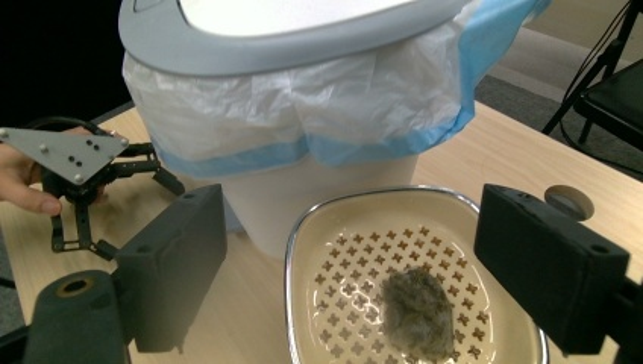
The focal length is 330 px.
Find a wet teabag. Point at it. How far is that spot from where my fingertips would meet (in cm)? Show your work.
Where the fingertips would meet: pixel (347, 200), depth ≈ 11.2 cm
Wet teabag: pixel (419, 320), depth ≈ 19.6 cm
Ahead = object depth - fingertip depth = 19.6 - 11.2 = 8.4 cm
Right of the fingertips ≈ 5.0 cm
Down from the fingertips ≈ 7.6 cm
Total distance = sqrt(ahead^2 + right^2 + down^2) = sqrt(8.4^2 + 5.0^2 + 7.6^2) = 12.4 cm
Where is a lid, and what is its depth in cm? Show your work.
Pixel: (190, 37)
Opposite edges: (122, 37), (408, 37)
Span in the image = 408 - 122 = 286 px
Real span ≈ 14.6 cm
Depth = focal length * real span / span in the image = 330 * 14.6 / 286 = 16.8 cm
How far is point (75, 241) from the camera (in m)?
0.33
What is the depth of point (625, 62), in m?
1.12
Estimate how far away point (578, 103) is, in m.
0.88
